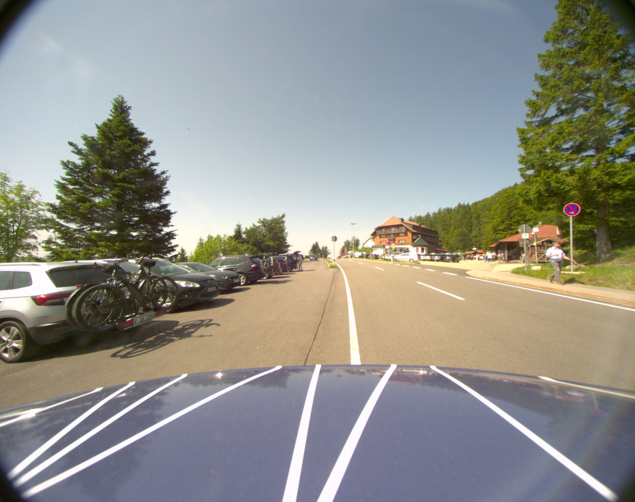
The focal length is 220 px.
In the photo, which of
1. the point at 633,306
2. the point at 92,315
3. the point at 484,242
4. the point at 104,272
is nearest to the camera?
the point at 92,315

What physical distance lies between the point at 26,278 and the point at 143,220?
11195 mm

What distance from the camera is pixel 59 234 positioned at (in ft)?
35.5

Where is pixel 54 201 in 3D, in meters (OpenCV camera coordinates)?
(-14.04, -2.78, 11.87)

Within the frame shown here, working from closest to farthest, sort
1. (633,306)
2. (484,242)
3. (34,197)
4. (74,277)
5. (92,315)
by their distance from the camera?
(92,315)
(74,277)
(633,306)
(34,197)
(484,242)

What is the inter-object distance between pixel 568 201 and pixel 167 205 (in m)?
24.9

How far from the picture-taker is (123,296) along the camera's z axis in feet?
13.0

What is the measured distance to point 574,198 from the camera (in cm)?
1272

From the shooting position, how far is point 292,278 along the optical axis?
49.8 feet

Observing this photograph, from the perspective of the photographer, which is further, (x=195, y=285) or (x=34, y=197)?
(x=34, y=197)

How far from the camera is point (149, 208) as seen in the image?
1522 centimetres

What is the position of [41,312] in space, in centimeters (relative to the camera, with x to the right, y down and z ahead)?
(-430, 91, 346)

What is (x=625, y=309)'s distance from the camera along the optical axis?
5859 mm

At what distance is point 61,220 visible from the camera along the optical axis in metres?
11.8

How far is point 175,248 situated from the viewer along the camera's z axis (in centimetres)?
1608

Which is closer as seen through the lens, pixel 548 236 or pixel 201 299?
pixel 201 299

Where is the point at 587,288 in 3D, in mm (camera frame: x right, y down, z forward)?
(10719, 1383, 8908)

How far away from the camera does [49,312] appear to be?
11.6 feet

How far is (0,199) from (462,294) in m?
16.1

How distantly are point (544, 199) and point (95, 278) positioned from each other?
20.5 m

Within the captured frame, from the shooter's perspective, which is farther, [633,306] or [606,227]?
[606,227]

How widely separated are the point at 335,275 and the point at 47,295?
14065mm

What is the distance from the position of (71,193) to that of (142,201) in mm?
2847
